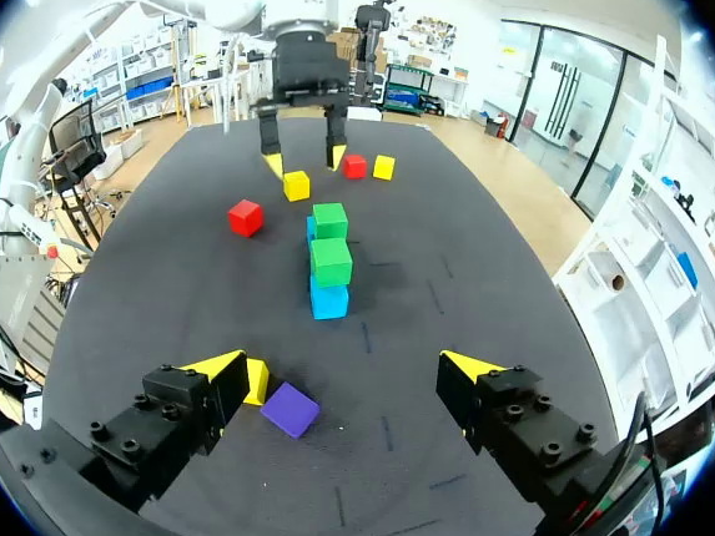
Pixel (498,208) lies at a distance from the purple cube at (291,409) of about 45.0 cm.
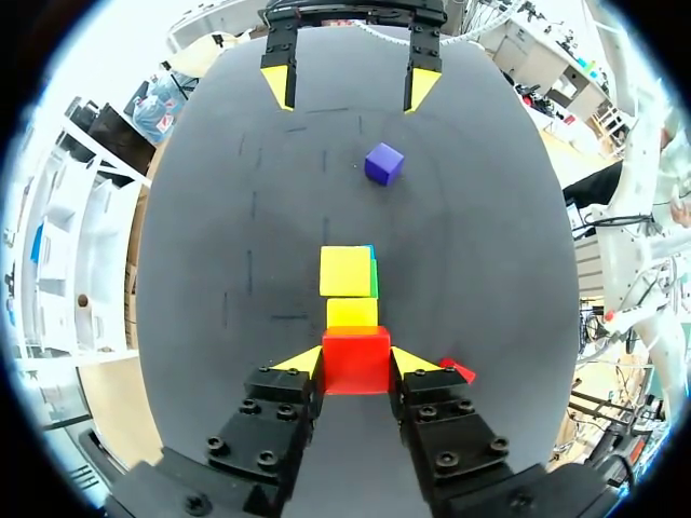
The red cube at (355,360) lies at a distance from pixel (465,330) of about 16.9 cm.
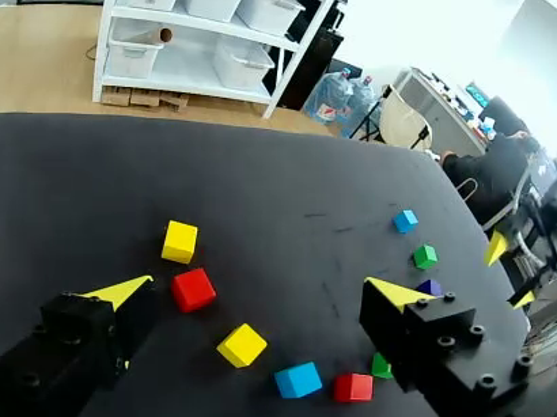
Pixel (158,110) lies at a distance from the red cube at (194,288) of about 153.3 cm.
